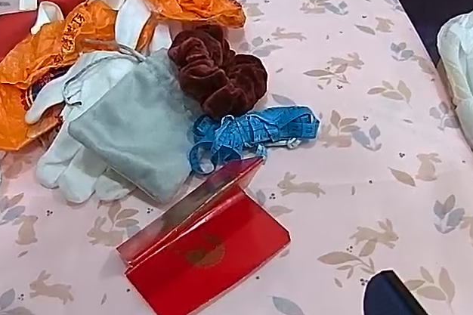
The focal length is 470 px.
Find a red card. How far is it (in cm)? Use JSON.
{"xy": [213, 239], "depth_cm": 26.8}
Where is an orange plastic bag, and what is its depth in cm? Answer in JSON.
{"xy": [54, 47], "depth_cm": 35.6}
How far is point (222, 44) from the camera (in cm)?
33.1
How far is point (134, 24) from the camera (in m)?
0.34
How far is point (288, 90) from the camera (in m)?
0.34
